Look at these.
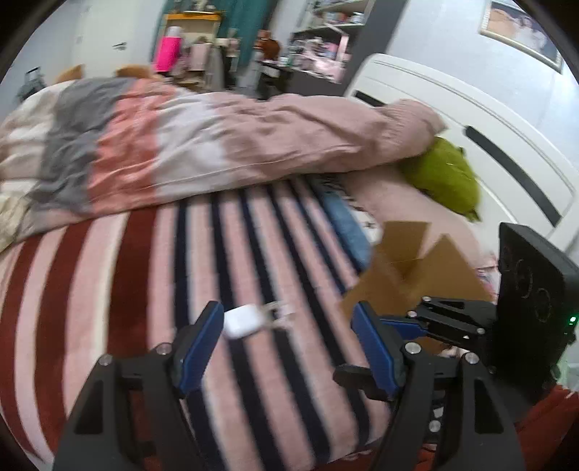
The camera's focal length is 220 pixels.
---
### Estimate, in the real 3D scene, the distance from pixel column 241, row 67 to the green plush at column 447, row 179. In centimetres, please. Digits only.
251.8

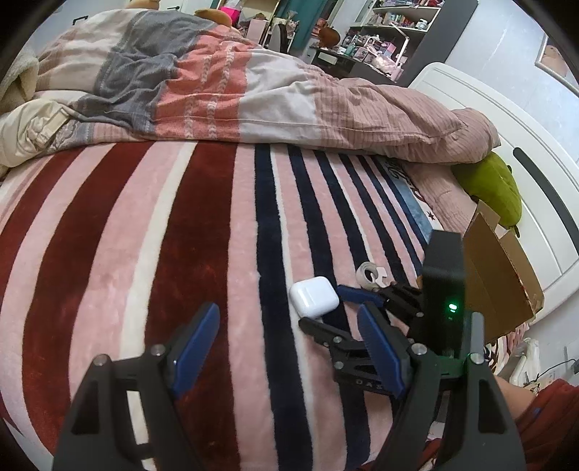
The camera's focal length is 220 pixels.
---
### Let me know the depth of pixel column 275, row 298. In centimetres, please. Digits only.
21.9

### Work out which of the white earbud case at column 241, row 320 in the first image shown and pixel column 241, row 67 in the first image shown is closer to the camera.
white earbud case at column 241, row 320 in the first image shown

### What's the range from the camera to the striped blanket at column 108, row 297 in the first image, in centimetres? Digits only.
24.1

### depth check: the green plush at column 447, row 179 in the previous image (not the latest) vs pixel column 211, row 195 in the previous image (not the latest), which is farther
green plush at column 447, row 179 in the previous image (not the latest)

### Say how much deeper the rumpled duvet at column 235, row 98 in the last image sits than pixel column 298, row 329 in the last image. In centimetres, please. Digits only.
11.6

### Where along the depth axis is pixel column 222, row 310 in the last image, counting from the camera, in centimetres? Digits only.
18.9

